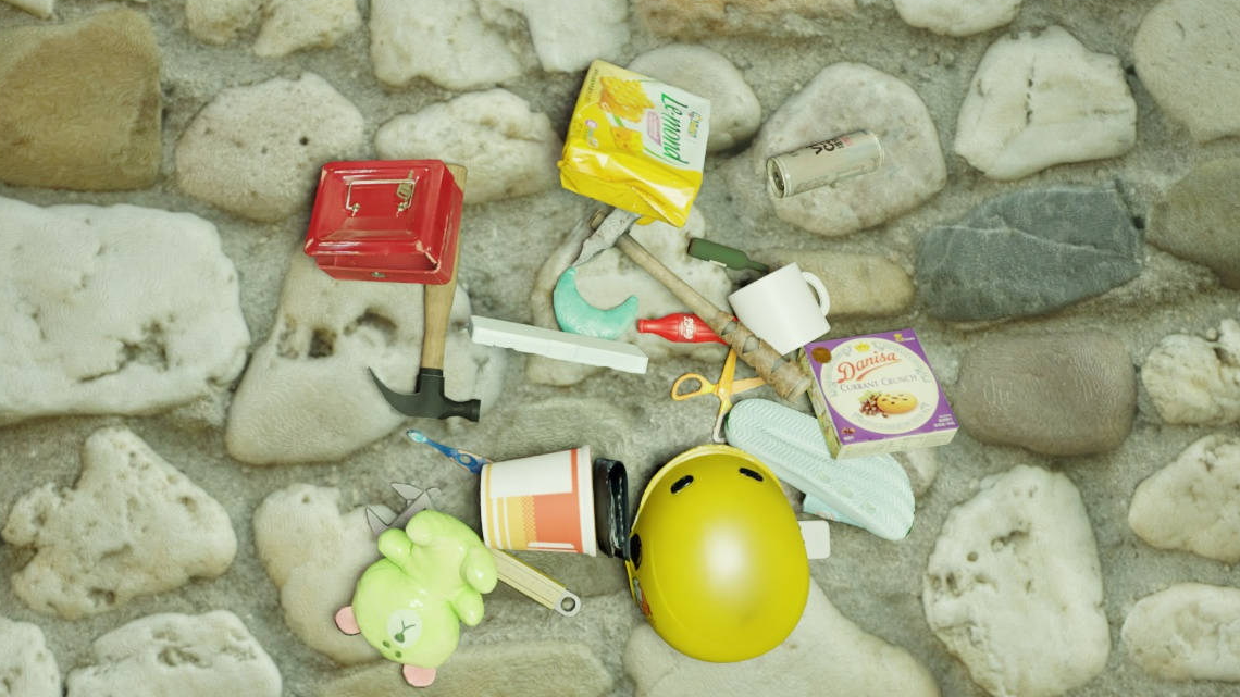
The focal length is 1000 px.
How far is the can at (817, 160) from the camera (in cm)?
123.6
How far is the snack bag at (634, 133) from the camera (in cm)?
115.5
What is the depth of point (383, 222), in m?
1.097
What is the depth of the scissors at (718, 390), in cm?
121.5
